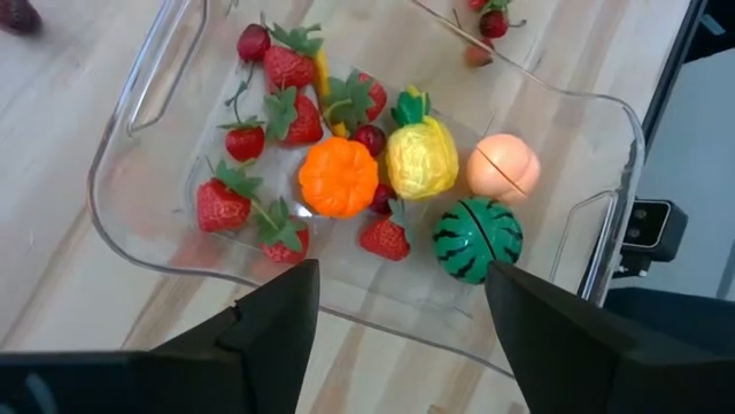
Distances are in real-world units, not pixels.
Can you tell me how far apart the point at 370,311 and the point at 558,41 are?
288 millimetres

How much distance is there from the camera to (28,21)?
20.1cm

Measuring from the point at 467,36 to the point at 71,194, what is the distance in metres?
0.30

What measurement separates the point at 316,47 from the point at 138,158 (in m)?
0.13

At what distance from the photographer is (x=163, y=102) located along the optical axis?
23.4 cm

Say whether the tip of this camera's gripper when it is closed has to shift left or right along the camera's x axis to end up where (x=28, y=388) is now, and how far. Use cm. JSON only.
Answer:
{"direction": "left", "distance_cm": 4.3}

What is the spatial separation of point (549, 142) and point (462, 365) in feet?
0.68

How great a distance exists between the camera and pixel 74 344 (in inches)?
8.70

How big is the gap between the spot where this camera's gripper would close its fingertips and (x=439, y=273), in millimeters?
195

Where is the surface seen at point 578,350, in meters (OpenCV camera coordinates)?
(0.038, 0.025, 0.067)

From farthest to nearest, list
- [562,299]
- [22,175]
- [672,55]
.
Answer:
[672,55], [22,175], [562,299]

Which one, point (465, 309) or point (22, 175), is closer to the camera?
point (22, 175)

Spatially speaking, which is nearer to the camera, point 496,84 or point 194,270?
point 194,270

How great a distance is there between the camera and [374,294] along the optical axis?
28.0 cm

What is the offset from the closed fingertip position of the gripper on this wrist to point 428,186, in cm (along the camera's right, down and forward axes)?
(2.8, -3.5, 13.3)

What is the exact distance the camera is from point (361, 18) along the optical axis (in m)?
0.27

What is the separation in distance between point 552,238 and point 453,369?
145 millimetres

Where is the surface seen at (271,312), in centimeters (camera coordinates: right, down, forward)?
(-1.9, 2.0, 7.2)

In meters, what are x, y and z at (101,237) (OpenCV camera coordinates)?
(-0.164, 0.016, 0.225)

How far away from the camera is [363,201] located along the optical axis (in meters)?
0.24

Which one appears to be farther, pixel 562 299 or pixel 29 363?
pixel 562 299

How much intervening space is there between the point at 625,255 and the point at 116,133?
0.40 metres

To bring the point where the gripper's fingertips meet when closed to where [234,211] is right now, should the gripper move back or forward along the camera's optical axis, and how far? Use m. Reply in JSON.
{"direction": "forward", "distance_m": 0.110}

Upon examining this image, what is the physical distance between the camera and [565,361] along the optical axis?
0.07 metres

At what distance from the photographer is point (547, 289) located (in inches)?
3.33

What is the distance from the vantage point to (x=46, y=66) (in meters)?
0.21

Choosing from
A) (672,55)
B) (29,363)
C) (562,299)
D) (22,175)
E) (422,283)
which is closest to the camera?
(29,363)
